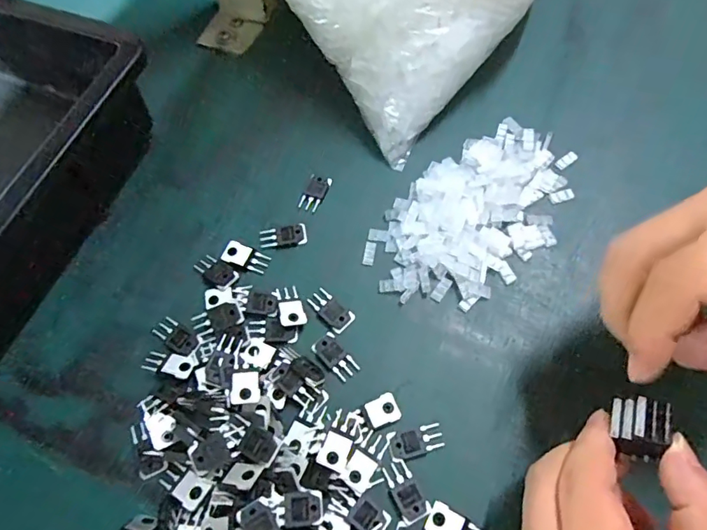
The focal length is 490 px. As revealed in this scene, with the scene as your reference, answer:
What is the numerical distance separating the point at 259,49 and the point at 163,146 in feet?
0.38

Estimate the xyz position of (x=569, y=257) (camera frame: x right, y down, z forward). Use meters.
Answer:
(0.142, -0.005, 0.323)

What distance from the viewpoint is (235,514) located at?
9.41 inches

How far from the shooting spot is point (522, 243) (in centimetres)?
32.5

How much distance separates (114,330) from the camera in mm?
314

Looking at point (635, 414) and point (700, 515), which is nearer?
point (700, 515)

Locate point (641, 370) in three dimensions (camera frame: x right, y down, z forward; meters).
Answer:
(0.119, 0.044, 0.204)

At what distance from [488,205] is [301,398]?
0.17 metres

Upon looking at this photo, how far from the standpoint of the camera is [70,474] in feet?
0.92

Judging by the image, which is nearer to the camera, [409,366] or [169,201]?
[409,366]

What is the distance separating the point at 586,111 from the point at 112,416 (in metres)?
1.06

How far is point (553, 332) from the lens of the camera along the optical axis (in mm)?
299

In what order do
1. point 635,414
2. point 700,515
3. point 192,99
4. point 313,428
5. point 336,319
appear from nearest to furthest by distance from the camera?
point 700,515, point 635,414, point 313,428, point 336,319, point 192,99

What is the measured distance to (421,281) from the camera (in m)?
0.32

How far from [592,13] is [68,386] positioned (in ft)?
3.28

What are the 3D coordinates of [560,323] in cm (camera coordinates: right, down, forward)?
(12.7, 3.6, 30.2)

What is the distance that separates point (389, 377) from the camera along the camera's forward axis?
0.29 meters

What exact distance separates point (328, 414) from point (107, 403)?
5.23 inches

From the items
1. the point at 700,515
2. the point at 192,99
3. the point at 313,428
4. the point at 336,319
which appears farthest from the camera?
the point at 192,99

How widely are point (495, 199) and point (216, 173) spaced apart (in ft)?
0.67

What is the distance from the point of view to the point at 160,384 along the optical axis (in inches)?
11.38

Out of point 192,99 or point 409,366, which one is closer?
point 409,366

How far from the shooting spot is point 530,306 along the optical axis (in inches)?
12.17
